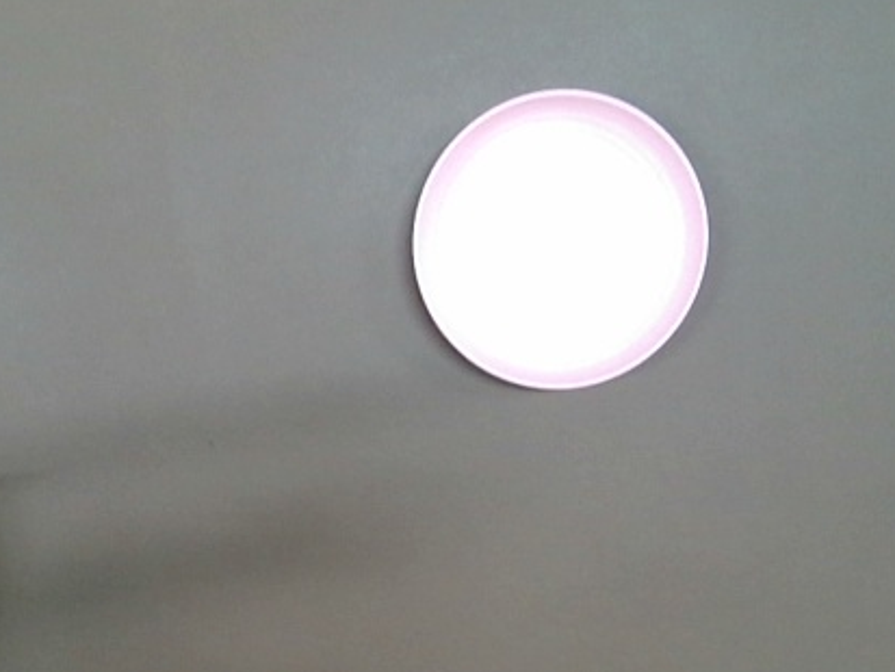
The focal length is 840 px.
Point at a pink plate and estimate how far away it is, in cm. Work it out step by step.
Position in the image: (560, 224)
Opposite edges: (561, 89), (561, 386)
Size in the image = 386 − 89 = 297 px
Real size ≈ 19.8 cm
Distance = focal length × real size / size in the image = 840 × 19.8 / 297 = 56.0 cm
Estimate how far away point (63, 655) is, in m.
0.64
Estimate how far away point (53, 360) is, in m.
0.60
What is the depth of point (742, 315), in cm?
58.9
